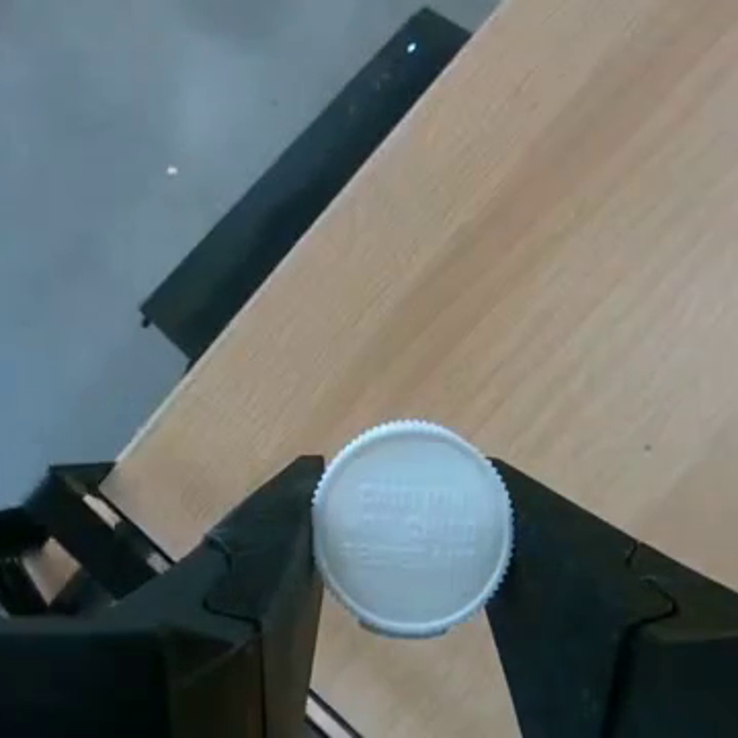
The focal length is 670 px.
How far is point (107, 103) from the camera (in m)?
1.268
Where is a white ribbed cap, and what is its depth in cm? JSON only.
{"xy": [411, 538], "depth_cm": 8.6}
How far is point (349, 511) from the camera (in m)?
0.087
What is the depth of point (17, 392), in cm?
124.6
